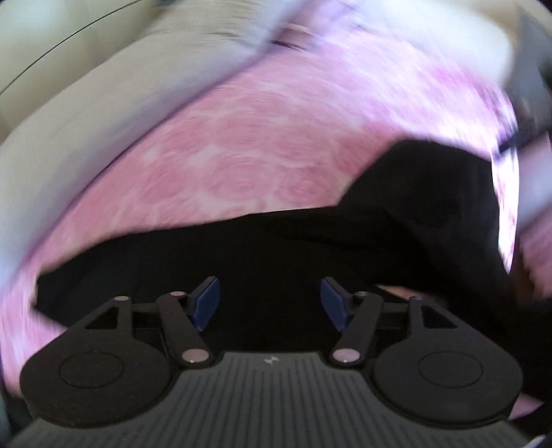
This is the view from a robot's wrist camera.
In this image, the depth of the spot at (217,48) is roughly 57 cm.
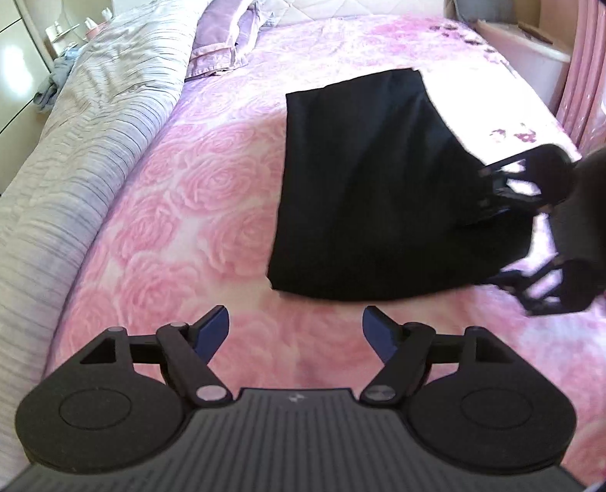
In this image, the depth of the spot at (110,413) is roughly 5 cm.
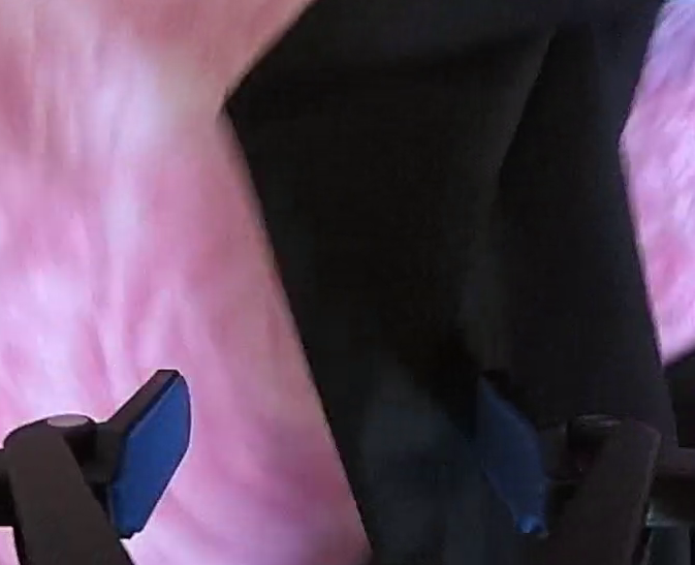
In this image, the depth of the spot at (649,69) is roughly 19 cm.
